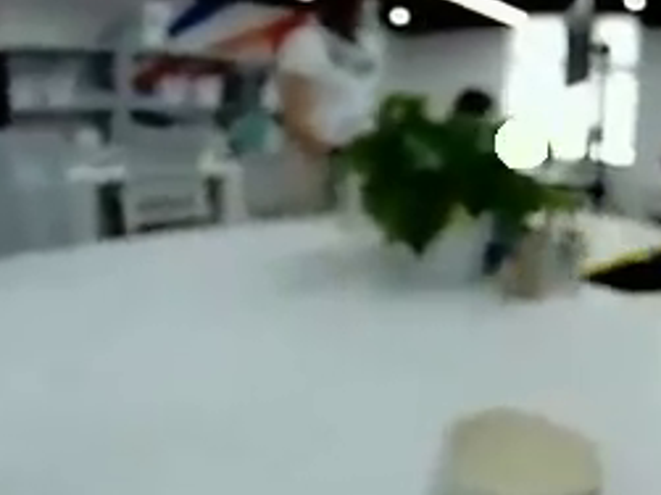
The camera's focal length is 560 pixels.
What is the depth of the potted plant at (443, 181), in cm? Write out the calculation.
True size ≈ 23.0 cm
Edge pixels: (387, 236), (493, 133)
Size in pixels = √((493 - 387)² + (236 - 133)²) = 148 px
Distance = focal length × true size / size in pixels = 560 × 23.0 / 148 = 87.0 cm
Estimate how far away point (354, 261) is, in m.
1.037
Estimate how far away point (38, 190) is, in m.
1.042
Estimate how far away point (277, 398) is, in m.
0.501
